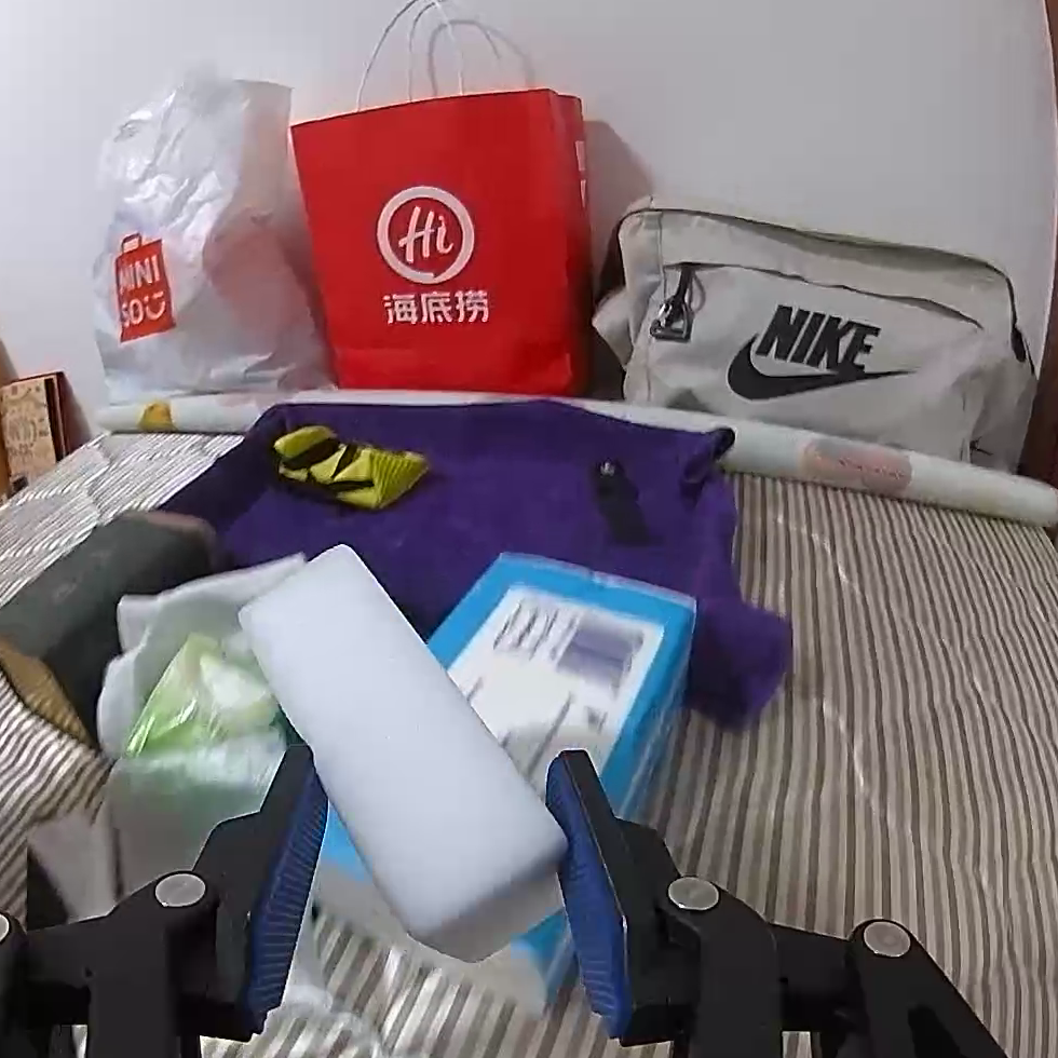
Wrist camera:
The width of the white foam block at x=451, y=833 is 29 millimetres.
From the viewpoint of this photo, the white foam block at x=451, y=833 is 97 millimetres away.
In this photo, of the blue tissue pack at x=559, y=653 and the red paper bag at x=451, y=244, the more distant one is the red paper bag.
